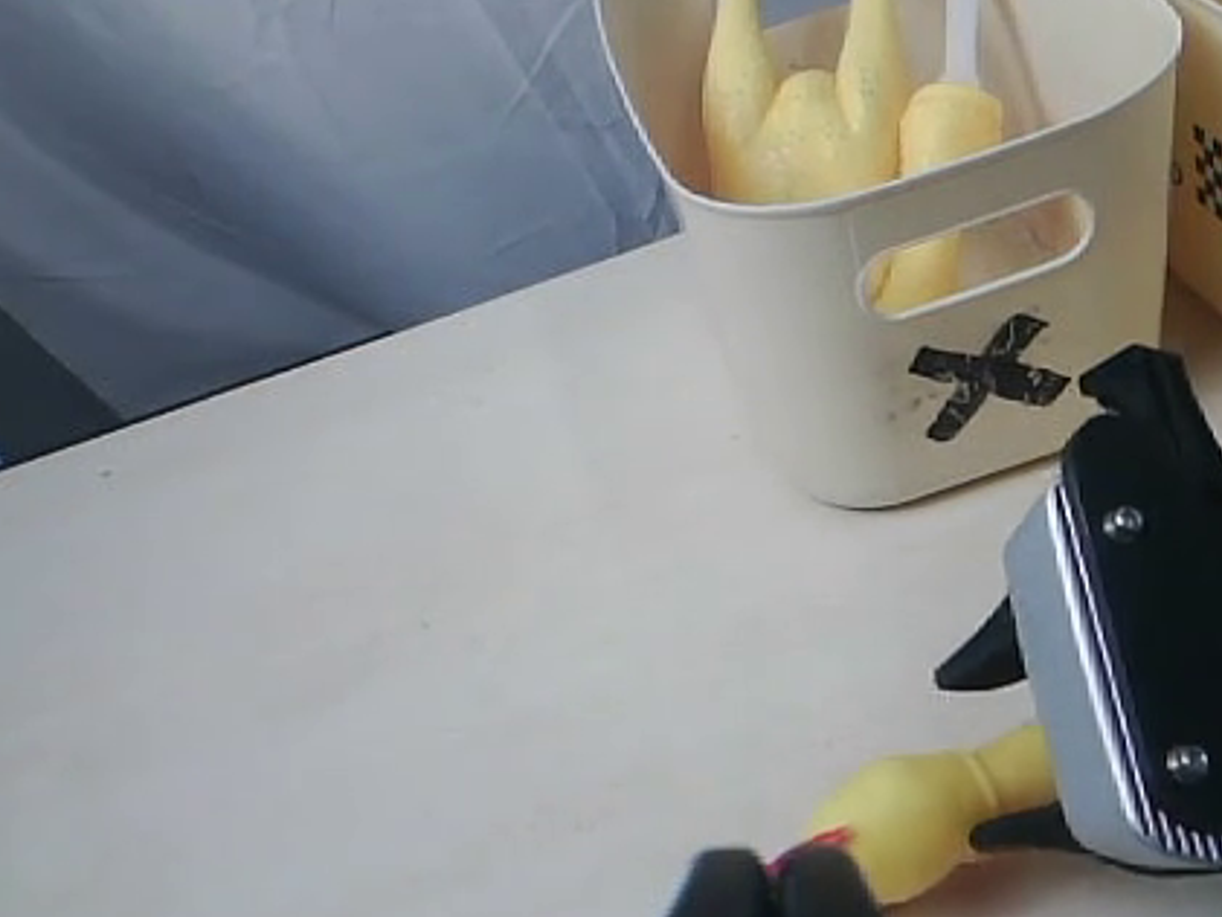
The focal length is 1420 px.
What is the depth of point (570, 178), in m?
0.838
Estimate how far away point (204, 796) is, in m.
0.517
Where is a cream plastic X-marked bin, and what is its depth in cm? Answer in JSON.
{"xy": [872, 407], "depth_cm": 49.7}
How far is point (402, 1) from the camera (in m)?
0.752
